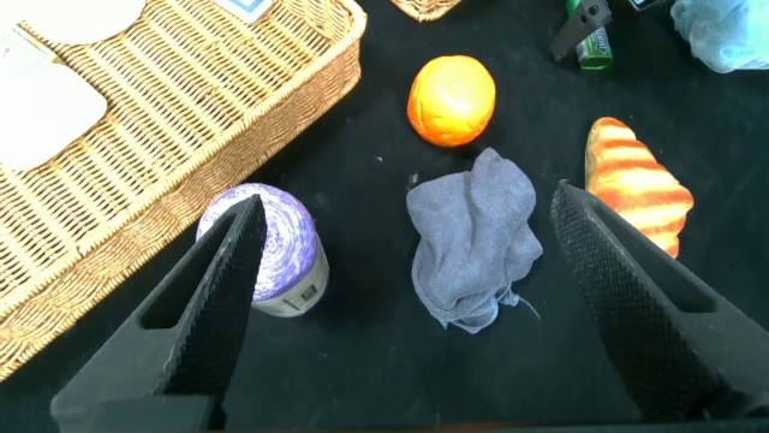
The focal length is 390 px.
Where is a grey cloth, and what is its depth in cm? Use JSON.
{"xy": [471, 206], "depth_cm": 27.9}
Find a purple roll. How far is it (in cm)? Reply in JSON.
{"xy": [292, 278], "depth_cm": 19.8}
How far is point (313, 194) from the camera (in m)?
0.33
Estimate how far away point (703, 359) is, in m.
0.07
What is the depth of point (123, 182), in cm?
31.3
